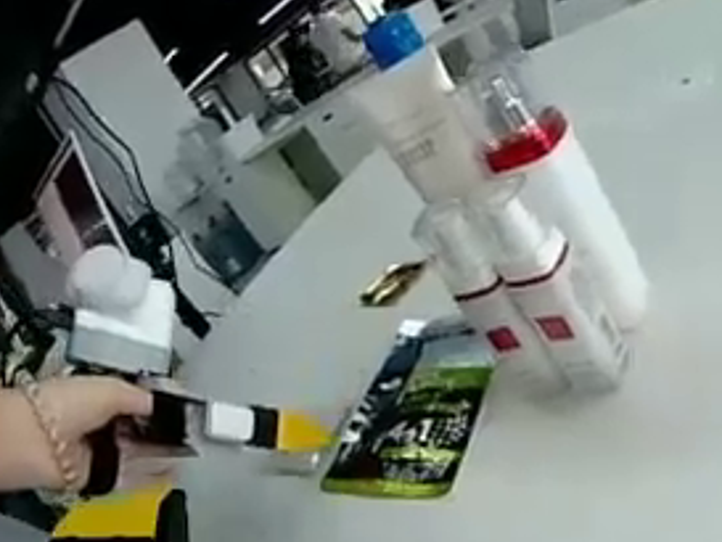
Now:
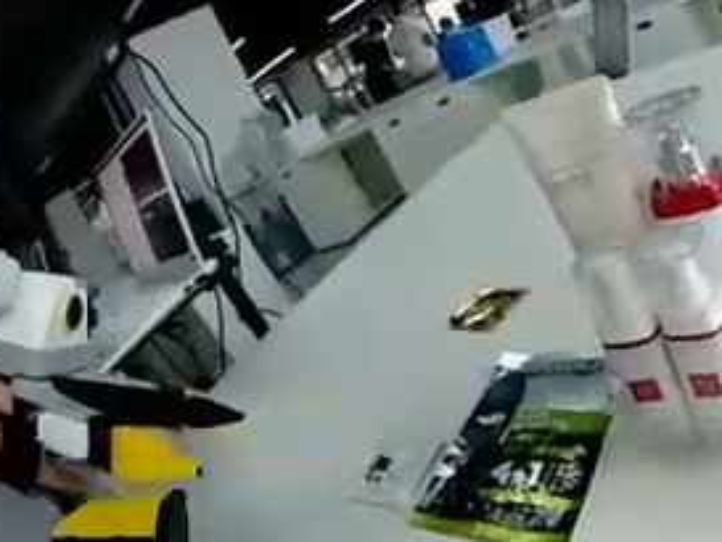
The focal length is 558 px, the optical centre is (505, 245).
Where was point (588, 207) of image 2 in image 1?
[435, 172]
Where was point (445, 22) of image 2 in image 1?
[375, 11]
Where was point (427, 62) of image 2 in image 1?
[351, 55]
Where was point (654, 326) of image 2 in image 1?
[495, 275]
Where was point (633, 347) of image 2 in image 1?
[479, 297]
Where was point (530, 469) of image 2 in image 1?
[421, 426]
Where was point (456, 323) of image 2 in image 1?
[366, 300]
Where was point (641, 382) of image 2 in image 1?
[497, 331]
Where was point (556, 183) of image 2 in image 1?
[405, 153]
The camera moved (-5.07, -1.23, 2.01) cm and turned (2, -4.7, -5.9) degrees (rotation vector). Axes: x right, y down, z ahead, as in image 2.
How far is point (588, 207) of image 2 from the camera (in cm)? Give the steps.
In image 1: (435, 172)
Lens distortion: small
With the camera's turn undone = (435, 172) rotated by (-2, 4.7, 5.9) degrees = (488, 188)
Parallax in x = 488 - 588 = -100 px
Pixels from centre = 488 - 505 = -17 px
Depth = (focal length * move right - pixels from centre * move ahead) / parallax = (558 * (-5.07) - (-17) * 2.01) / (-100) = (-2829.06 - (-34.17)) / (-100) = -2794.89 / (-100) = 27.9 cm
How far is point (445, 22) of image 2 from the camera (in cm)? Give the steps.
In image 1: (375, 11)
Lens distortion: too large to triangulate
Estimated depth ≈ 537.3 cm
